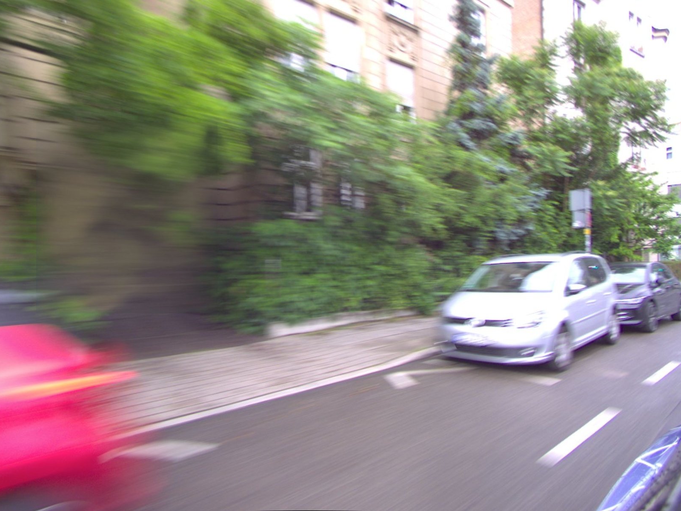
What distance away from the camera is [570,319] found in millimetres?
6285

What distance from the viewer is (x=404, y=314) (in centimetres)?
1047

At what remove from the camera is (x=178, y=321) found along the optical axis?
911cm

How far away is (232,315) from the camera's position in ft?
27.3

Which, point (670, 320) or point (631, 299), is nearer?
point (631, 299)

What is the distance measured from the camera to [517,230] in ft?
45.4

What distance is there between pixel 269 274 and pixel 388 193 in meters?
3.45

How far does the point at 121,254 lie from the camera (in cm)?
1687

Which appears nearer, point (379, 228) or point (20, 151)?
point (20, 151)

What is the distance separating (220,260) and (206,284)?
910mm

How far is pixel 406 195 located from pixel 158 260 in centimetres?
848

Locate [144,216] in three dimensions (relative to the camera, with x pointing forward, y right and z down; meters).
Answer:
(14.60, -6.99, -1.33)

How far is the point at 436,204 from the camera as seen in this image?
458 inches

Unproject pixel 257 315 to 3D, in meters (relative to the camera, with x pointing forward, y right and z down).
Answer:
(8.08, -1.61, 1.12)

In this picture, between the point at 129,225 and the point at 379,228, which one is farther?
the point at 129,225

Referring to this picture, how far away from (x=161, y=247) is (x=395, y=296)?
7.93 metres

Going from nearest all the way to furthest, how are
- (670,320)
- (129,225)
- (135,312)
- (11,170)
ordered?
1. (11,170)
2. (135,312)
3. (670,320)
4. (129,225)

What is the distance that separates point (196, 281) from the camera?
10.2 metres

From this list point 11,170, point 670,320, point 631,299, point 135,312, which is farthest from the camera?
point 670,320

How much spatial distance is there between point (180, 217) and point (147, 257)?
3148 millimetres

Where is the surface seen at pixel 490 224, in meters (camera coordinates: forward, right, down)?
(11.35, 3.89, -0.79)

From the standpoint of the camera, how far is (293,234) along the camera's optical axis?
7682mm

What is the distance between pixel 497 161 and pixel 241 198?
24.5 ft
